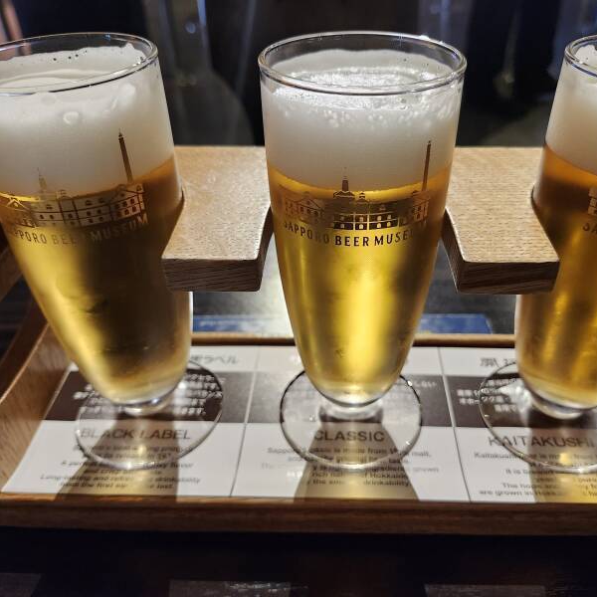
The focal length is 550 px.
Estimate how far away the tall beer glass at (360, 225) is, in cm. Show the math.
Edges: (360, 32), (360, 469)
Actual span ≈ 12.7 cm
Span in pixels = 469 - 32 = 437 px
Depth = focal length · actual span / span in pixels = 550 · 12.7 / 437 = 16.0 cm
